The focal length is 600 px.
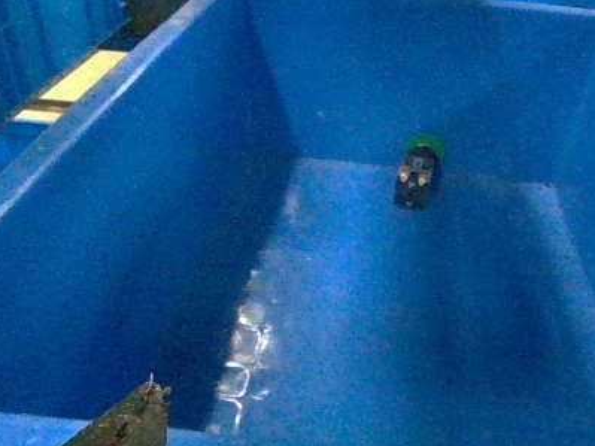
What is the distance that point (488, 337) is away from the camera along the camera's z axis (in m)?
0.423

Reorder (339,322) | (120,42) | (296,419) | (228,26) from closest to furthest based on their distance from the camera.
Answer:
(296,419) → (339,322) → (228,26) → (120,42)

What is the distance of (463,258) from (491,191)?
116 millimetres

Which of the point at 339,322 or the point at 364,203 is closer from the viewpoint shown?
the point at 339,322

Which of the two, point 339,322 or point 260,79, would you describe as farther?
point 260,79

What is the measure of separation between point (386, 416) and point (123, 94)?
24.2cm

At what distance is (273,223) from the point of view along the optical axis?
534 millimetres

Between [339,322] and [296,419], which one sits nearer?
[296,419]

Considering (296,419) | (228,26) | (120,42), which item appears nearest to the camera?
(296,419)

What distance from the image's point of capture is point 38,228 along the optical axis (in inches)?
10.01

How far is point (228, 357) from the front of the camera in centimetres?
40.5

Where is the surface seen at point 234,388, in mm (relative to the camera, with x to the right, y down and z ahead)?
(-40, 107, 384)

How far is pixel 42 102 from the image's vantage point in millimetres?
857

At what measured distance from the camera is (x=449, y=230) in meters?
0.529

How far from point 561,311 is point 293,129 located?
0.313 metres

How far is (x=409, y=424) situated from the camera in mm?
362

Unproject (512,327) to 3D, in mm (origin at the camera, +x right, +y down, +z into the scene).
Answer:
(162, 79, 431)

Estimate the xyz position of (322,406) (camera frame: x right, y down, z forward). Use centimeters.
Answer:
(1.7, 11.7, 37.3)

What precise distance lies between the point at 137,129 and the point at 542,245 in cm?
35.5

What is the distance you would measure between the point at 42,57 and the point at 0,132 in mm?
139

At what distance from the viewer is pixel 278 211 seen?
549mm

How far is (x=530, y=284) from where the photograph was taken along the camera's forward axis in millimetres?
472

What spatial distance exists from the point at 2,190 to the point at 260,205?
1.053 ft
